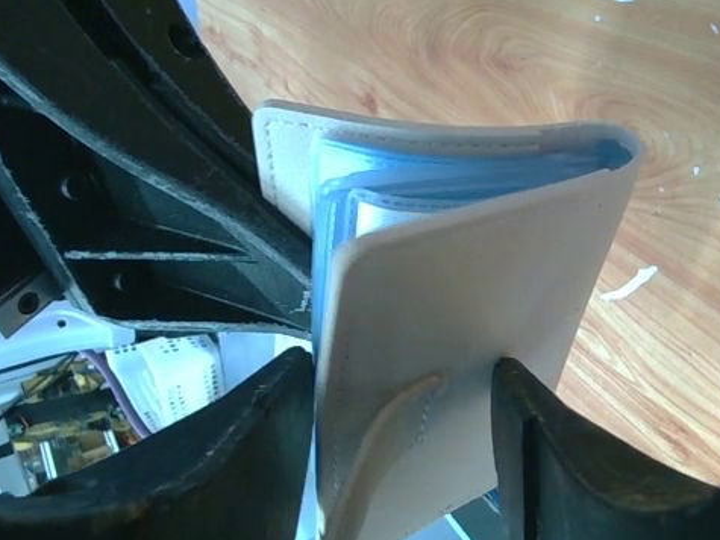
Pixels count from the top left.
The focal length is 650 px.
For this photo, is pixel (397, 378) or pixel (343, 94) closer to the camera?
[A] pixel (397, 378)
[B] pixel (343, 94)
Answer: A
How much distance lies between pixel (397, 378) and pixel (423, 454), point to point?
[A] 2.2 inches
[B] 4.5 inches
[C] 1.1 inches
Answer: C
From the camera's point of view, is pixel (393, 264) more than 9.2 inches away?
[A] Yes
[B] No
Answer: B
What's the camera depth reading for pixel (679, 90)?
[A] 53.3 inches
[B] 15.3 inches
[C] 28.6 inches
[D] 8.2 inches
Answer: D
